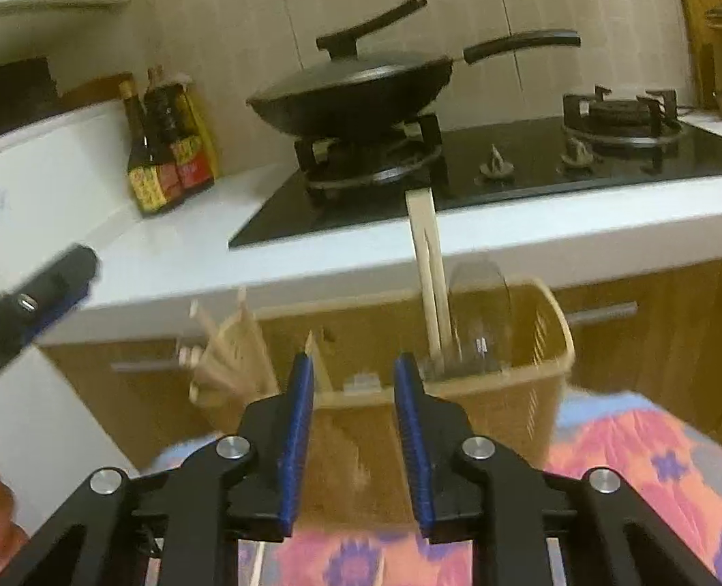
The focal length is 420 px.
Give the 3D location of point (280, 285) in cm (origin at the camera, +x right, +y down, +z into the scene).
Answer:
(-7.3, -0.6, 37.5)

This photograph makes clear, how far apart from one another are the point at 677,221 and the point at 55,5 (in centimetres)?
104.3

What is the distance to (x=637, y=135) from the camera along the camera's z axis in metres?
0.471

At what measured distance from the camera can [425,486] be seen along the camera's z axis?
7.3cm

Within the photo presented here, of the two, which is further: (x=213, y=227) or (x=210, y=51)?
(x=210, y=51)

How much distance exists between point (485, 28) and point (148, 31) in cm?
77.8

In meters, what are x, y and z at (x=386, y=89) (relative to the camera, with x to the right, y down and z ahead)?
(0.033, -0.253, 0.478)

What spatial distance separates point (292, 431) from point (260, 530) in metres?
0.025

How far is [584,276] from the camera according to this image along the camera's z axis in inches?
13.12

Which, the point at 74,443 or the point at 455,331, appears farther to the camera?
the point at 74,443

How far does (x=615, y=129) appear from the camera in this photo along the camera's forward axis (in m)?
0.506

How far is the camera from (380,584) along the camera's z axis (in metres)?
0.221

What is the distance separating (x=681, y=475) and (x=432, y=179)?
0.421 meters

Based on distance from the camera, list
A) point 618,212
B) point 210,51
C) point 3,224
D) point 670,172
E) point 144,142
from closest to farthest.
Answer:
point 618,212, point 670,172, point 3,224, point 144,142, point 210,51

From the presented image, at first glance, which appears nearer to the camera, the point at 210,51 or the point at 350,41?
the point at 350,41

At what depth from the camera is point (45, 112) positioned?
2.101 feet

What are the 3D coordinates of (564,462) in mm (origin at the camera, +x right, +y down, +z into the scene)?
(148, 125, 263)

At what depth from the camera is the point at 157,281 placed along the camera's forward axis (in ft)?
1.442

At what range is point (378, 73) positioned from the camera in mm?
454

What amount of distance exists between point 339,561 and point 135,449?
54.0 centimetres

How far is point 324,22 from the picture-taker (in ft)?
2.437

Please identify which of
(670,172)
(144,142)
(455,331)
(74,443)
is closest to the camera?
(455,331)

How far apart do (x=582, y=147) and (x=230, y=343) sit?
41.2cm
